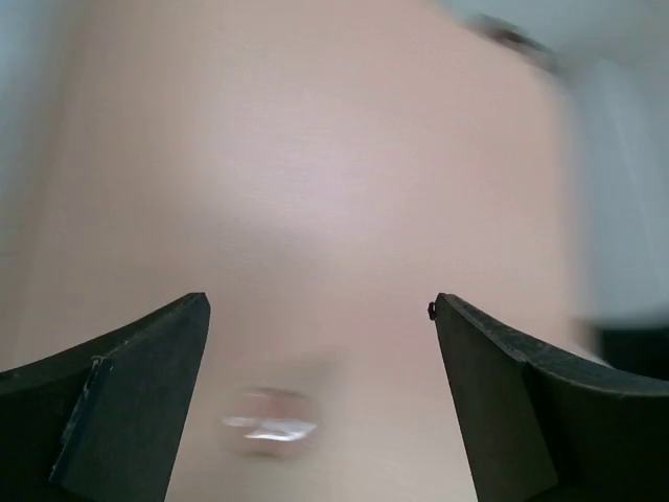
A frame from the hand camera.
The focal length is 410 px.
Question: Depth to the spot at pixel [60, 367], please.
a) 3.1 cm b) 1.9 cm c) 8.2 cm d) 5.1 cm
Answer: c

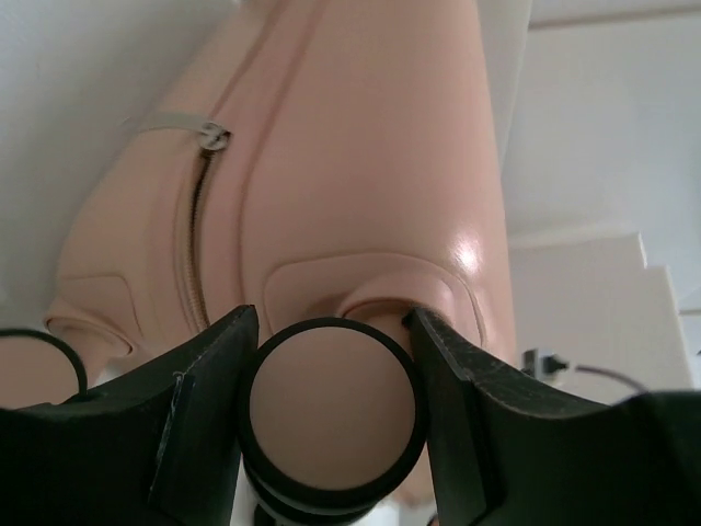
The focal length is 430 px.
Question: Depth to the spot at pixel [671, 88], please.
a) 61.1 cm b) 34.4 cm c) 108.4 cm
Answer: a

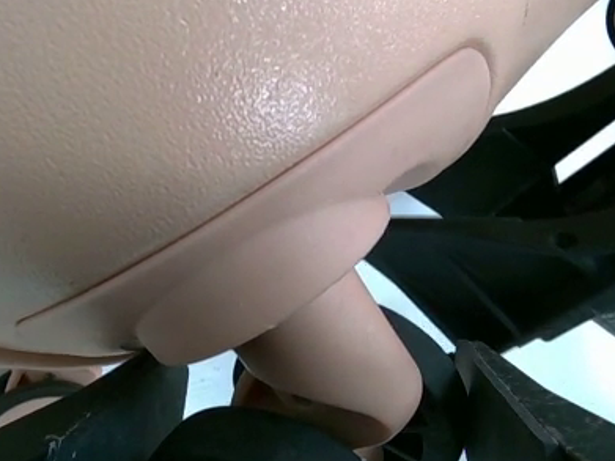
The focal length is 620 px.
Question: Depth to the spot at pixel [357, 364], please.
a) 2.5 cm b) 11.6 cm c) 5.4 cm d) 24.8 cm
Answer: b

